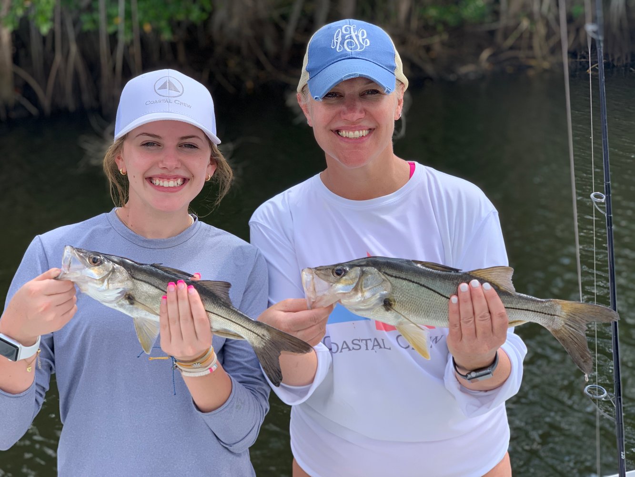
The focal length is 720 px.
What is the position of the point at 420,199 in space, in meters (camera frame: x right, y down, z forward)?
(0.37, -0.14, 2.57)

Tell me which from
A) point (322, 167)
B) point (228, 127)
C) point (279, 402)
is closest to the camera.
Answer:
point (279, 402)

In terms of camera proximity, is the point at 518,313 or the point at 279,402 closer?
the point at 518,313

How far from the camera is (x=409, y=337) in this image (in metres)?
2.38

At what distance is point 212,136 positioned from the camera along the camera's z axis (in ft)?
8.59

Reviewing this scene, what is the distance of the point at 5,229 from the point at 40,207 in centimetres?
106

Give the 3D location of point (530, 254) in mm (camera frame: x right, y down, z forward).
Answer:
(3003, 225, 10156)

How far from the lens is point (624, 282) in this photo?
8734 millimetres

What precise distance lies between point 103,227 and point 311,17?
22782mm

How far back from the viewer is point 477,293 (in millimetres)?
2244

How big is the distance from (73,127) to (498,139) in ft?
33.4

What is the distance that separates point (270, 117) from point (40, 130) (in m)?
5.74

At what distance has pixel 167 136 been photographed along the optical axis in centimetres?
254

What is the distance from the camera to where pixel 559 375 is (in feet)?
25.1

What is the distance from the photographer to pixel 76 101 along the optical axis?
19375 millimetres

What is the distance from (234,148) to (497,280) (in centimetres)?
1387

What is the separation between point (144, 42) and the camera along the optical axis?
68.0ft

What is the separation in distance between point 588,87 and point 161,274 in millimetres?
1724

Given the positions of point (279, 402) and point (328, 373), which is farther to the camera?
point (279, 402)

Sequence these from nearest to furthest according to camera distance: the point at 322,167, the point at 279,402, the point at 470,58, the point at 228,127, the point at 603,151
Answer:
the point at 603,151, the point at 279,402, the point at 322,167, the point at 228,127, the point at 470,58

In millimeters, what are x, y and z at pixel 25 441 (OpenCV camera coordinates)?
(-2657, 1845, 6555)

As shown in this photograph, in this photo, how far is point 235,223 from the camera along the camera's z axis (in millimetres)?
9383

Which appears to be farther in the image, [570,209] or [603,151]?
[570,209]
